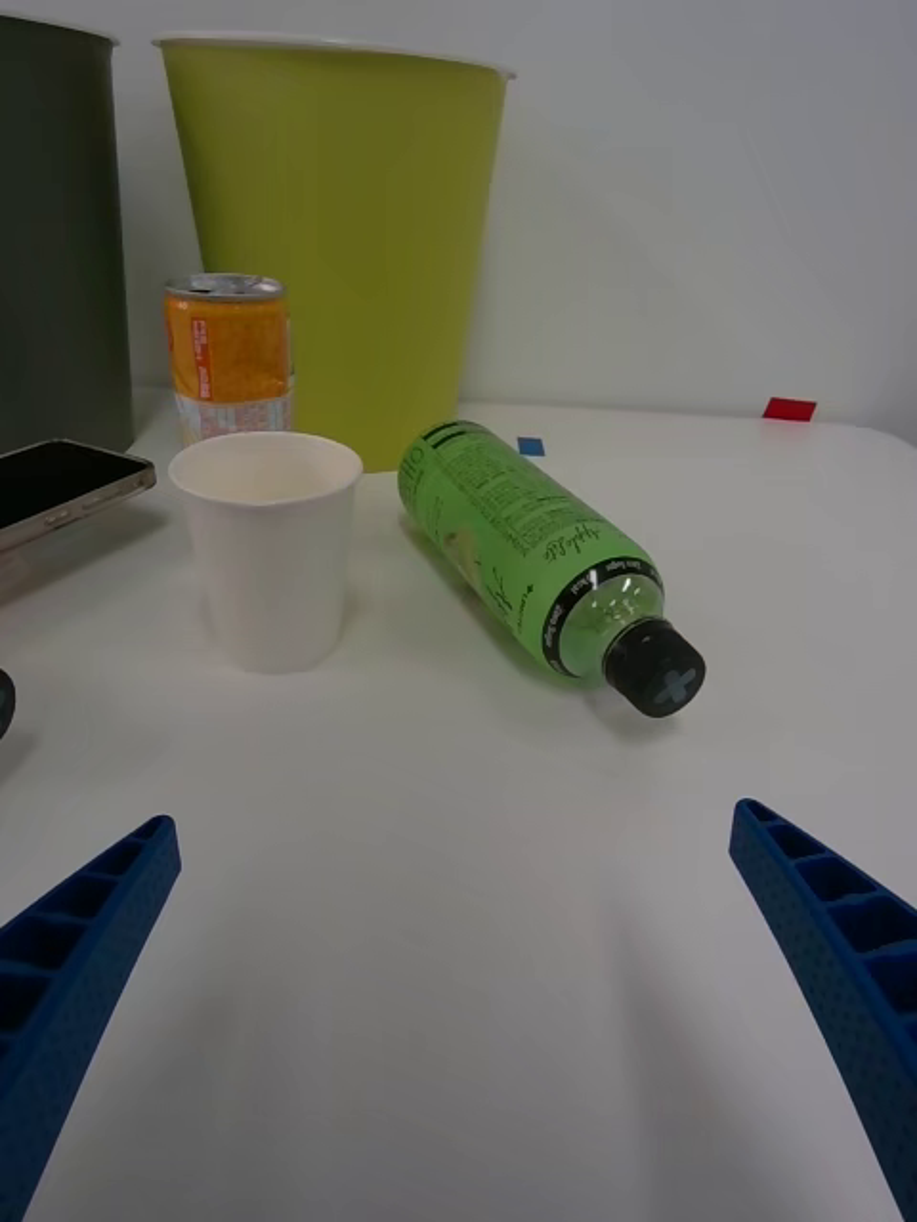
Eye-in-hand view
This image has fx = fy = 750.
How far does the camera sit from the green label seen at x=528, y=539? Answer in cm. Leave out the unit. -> 30.6
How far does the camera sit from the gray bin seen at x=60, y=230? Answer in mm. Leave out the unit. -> 399
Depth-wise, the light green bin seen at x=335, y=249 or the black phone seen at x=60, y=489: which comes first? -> black phone
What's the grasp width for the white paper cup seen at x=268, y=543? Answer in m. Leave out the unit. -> 0.063
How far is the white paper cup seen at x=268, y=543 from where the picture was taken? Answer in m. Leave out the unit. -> 0.268
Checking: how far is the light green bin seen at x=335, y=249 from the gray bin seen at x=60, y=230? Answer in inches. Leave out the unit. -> 5.8
